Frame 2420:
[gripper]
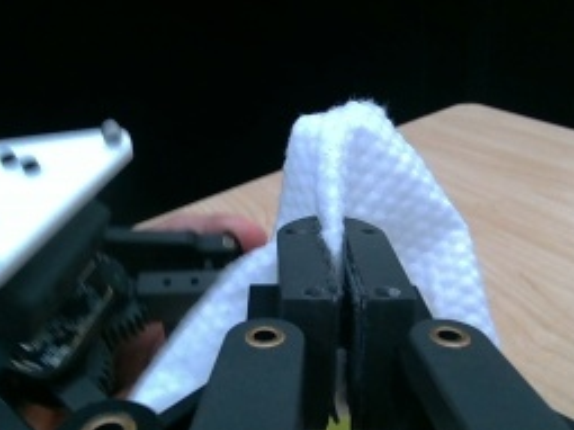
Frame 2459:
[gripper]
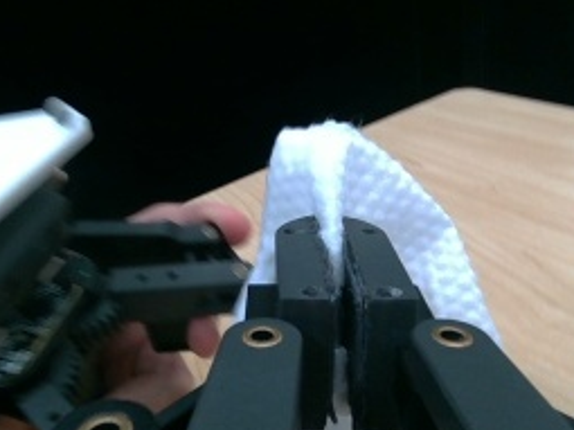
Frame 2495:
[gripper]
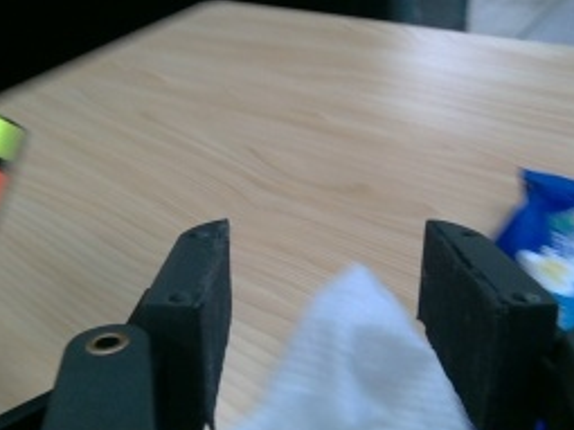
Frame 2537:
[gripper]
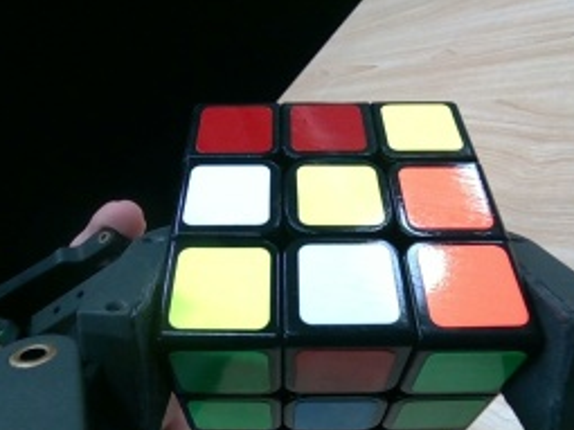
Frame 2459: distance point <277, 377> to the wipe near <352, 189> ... 5.6 centimetres.
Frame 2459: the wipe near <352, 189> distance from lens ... 10.8 centimetres.
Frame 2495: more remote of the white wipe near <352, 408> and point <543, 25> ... Point <543, 25>.
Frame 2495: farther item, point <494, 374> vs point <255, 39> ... Point <255, 39>.
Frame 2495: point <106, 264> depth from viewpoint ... 26.9 centimetres.
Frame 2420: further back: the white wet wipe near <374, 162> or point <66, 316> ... Point <66, 316>.
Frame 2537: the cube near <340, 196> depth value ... 8.9 centimetres.
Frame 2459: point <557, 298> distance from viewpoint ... 30.0 centimetres.
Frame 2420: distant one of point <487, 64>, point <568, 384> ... Point <487, 64>.
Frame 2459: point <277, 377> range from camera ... 6.0 centimetres.
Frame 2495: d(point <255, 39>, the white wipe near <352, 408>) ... 41.5 centimetres.
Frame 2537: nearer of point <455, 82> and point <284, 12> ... Point <455, 82>.
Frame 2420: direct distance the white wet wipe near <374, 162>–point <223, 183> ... 105.3 centimetres.
